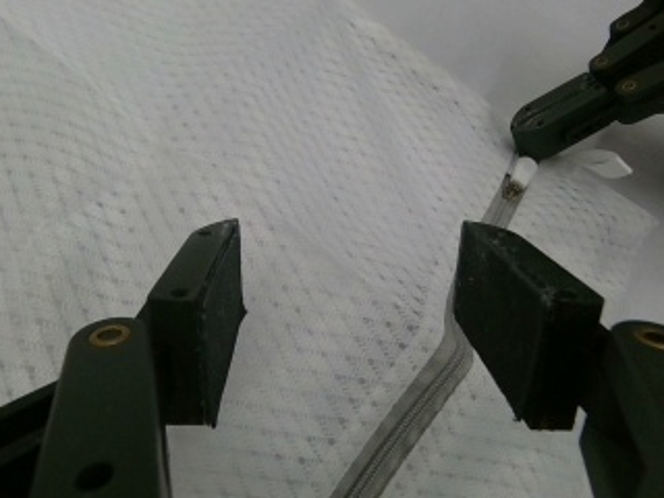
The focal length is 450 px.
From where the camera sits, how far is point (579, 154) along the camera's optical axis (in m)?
0.25

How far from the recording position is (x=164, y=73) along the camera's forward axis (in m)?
0.18

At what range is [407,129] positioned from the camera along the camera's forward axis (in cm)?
21.3

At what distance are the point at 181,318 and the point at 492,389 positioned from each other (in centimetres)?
13.3

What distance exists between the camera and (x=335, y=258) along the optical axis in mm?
168

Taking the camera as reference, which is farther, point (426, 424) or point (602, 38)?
point (602, 38)

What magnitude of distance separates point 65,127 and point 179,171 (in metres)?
0.04

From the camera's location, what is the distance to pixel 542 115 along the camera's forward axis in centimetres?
21.5

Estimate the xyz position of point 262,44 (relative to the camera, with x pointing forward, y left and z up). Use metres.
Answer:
(0.205, 0.032, 0.095)

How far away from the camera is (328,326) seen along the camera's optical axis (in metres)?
0.15

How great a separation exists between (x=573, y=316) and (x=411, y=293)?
0.10m

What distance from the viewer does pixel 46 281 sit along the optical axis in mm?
126

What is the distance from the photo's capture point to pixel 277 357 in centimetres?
14.4

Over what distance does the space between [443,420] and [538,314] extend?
9.3cm

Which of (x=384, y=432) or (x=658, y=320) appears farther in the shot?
(x=658, y=320)

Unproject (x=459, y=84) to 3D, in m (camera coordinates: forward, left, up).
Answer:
(0.242, -0.067, 0.087)

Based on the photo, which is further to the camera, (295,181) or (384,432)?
(295,181)

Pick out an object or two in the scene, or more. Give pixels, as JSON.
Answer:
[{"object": "mesh bag", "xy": [123, 133]}]
